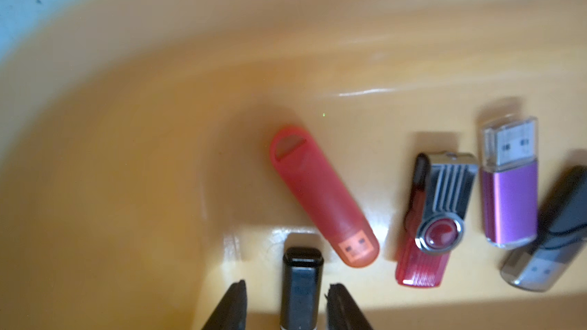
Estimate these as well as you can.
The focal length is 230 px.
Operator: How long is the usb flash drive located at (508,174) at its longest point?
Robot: Tip to tip, the usb flash drive located at (508,174) measures about 5.0 cm.
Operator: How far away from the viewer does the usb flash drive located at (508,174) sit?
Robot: As far as I can tell, the usb flash drive located at (508,174) is 8.4 cm from the camera.
